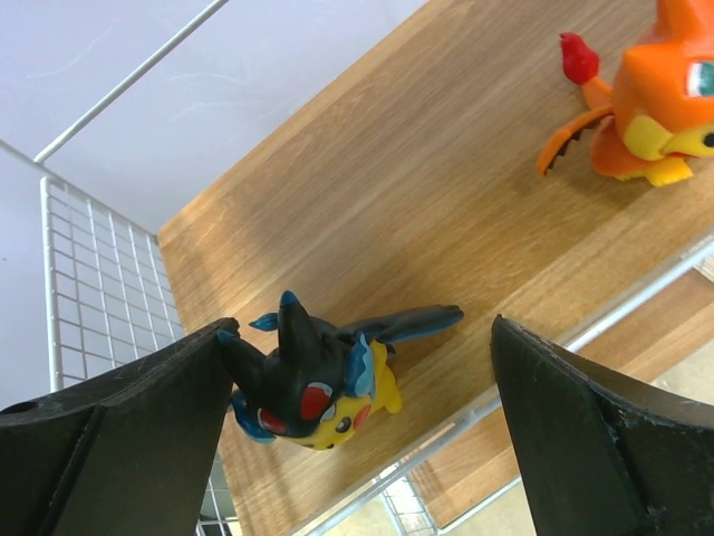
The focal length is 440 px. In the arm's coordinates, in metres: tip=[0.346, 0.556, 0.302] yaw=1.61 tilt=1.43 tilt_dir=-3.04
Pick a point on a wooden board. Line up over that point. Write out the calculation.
Wooden board: pixel (395, 195)
Spot straight below the gripper: (383, 347)
Offset right in the image ~ 0.007 m
Offset up in the image ~ 0.071 m
Image right, in the arm's axes = (cos(yaw), sin(yaw)) = (cos(1.61), sin(1.61)) = (-0.039, 0.999)
Image up, in the arm's axes = (-sin(yaw), cos(yaw)) = (-0.999, -0.039)
Move = offset right * image right + offset up * image up = 0.007 * (-0.039, 0.999) + 0.071 * (-0.999, -0.039) = (-0.071, 0.004) m
Target = tip + move = (0.346, 0.556) + (-0.071, 0.004) = (0.275, 0.560) m
Length of the move = sqrt((-0.071)**2 + 0.004**2) = 0.071 m
Lined up to begin with (within 0.02 m)? 0.071 >= 0.02, so no
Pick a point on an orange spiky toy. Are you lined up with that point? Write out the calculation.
Orange spiky toy: pixel (653, 120)
Spot straight below the gripper: (383, 347)
Offset right in the image ~ 0.094 m
Offset up in the image ~ 0.032 m
Image right, in the arm's axes = (cos(yaw), sin(yaw)) = (cos(1.61), sin(1.61)) = (-0.039, 0.999)
Image up, in the arm's axes = (-sin(yaw), cos(yaw)) = (-0.999, -0.039)
Move = offset right * image right + offset up * image up = 0.094 * (-0.039, 0.999) + 0.032 * (-0.999, -0.039) = (-0.036, 0.093) m
Target = tip + move = (0.346, 0.556) + (-0.036, 0.093) = (0.310, 0.649) m
Length of the move = sqrt((-0.036)**2 + 0.093**2) = 0.100 m
Lined up (within 0.02 m)? 0.100 >= 0.02, so no
